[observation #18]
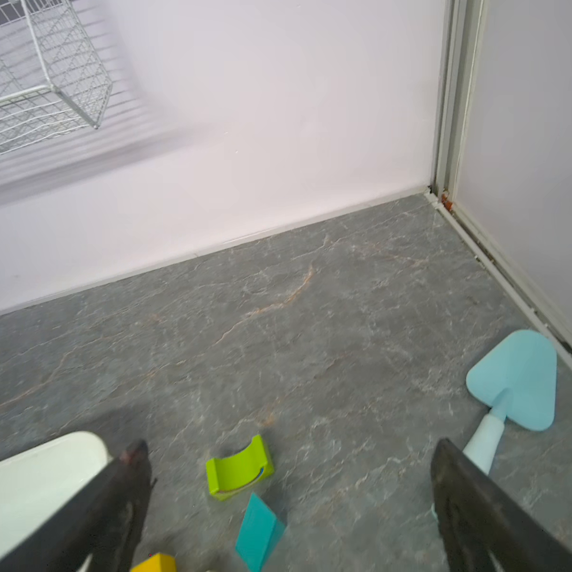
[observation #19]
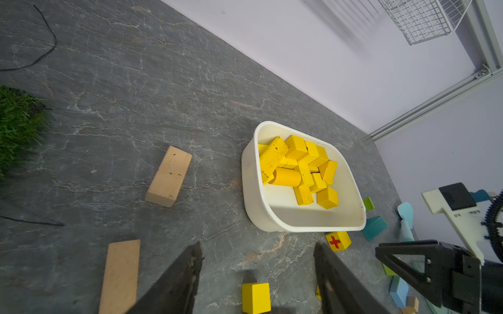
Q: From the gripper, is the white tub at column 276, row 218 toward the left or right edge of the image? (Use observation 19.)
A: right
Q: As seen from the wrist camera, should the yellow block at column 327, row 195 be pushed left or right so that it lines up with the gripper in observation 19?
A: left
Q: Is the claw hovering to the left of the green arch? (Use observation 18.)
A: no
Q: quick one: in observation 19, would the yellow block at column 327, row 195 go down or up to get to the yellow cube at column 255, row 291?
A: down
